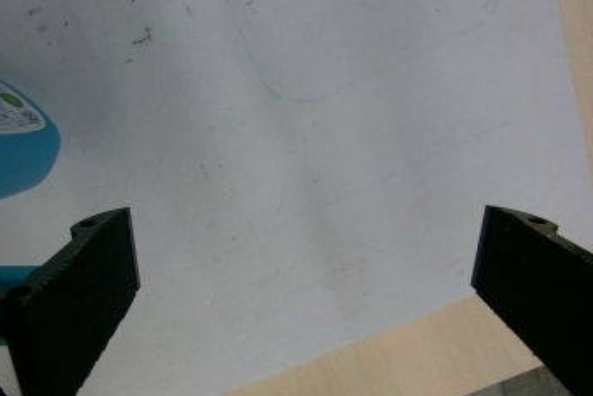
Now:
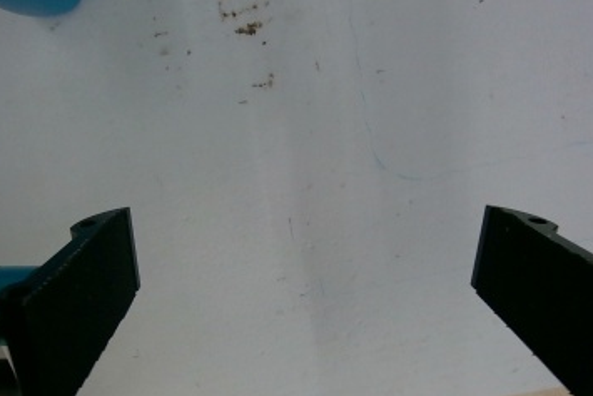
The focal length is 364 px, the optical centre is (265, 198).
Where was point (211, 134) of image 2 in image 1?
[107, 98]
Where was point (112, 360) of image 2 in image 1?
hidden
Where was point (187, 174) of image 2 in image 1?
[95, 141]
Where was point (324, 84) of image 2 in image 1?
[200, 26]
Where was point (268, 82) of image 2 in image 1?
[146, 37]
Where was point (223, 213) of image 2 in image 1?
[138, 172]
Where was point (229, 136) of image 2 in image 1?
[124, 96]
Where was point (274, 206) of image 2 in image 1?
[184, 155]
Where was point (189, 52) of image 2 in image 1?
[66, 23]
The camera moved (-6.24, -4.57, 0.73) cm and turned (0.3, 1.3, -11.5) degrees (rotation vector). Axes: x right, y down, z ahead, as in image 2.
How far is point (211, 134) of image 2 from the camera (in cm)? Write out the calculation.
In image 1: (107, 98)
Lens distortion: small
Without the rotation = (107, 98) rotated by (-0.3, -1.3, 11.5) degrees = (121, 69)
Parallax in x = 121 - 211 = -90 px
Pixels from centre = 121 - 265 = -144 px
Depth = (focal length × move right - pixels from centre × move ahead) / parallax = (364 × (-6.24) - (-144) × 0.73) / (-90) = (-2271.36 - (-105.12)) / (-90) = -2166.24 / (-90) = 24.1 cm
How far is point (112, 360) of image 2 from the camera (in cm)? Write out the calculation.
In image 1: hidden, so can't triangulate
Depth by eye ≈ 28.1 cm
